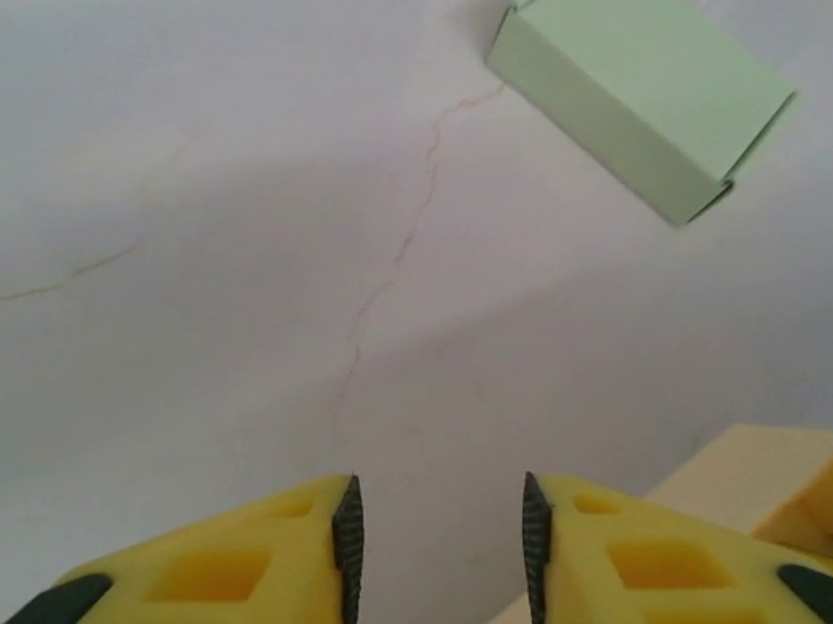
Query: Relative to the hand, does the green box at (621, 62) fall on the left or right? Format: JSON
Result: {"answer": "right"}
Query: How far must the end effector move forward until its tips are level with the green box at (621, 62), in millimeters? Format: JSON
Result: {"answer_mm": 283}
